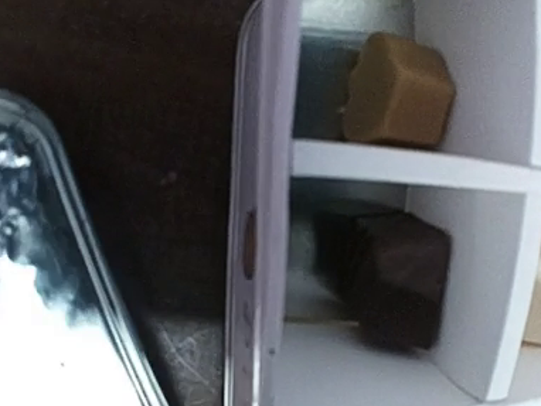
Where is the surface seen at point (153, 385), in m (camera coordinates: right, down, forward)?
(-0.033, 0.052, 0.125)

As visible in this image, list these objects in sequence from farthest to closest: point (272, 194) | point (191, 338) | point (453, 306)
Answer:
point (191, 338) → point (453, 306) → point (272, 194)

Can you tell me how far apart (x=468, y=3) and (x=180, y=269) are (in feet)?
0.314

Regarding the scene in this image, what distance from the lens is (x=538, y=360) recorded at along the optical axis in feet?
0.336

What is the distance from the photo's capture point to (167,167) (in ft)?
0.383

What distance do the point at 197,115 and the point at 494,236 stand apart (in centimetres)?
7.4

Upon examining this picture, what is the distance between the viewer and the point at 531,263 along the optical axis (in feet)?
0.262

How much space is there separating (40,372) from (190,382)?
44 mm

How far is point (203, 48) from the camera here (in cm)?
11.2

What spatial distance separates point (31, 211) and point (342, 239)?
0.078m

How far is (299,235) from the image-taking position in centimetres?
12.1

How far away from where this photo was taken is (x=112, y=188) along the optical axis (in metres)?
0.115

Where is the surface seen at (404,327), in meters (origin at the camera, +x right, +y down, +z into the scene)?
(0.030, 0.027, 0.100)

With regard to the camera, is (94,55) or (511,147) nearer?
(511,147)

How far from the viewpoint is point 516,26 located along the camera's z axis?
0.259 feet

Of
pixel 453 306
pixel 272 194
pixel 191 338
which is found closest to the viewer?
pixel 272 194

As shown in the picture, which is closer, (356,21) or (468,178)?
(468,178)

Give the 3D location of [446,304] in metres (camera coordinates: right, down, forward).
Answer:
(0.040, 0.022, 0.100)

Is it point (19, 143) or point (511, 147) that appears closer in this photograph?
point (511, 147)

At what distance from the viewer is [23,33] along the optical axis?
0.339 ft

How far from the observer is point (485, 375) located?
0.085m

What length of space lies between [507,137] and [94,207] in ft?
0.315
